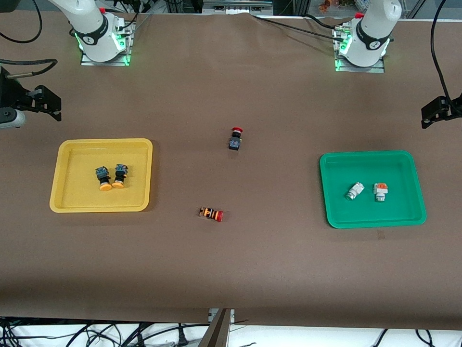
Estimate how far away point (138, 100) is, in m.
1.200
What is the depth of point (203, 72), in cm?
123.1
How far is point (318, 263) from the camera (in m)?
1.009
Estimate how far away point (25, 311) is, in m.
0.965
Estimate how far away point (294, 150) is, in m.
1.135
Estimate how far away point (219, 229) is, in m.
1.044
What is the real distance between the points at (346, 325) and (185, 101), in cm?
93.6
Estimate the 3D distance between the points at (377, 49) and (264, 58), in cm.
42.1
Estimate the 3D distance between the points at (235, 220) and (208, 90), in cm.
51.6
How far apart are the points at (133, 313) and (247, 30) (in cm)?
113.0
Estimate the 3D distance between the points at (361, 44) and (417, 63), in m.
0.277
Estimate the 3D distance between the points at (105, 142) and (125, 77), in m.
0.289
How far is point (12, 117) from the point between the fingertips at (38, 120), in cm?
4.9
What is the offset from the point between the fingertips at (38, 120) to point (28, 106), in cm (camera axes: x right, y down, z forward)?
2.8, -1.4, -7.9
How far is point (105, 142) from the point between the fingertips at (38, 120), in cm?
42.9
